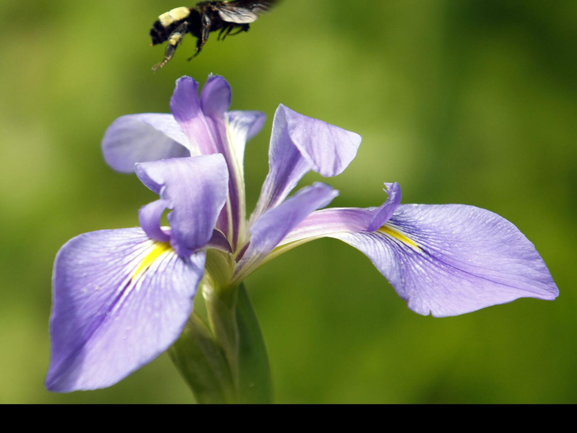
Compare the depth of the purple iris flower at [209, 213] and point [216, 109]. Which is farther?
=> Looks like point [216, 109].
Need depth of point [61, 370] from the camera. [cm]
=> It's 14.2 cm away.
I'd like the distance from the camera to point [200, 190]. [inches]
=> Close to 6.2 in.
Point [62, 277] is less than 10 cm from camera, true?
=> No.
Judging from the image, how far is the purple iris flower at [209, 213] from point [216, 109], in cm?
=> It comes to 4.2 cm.
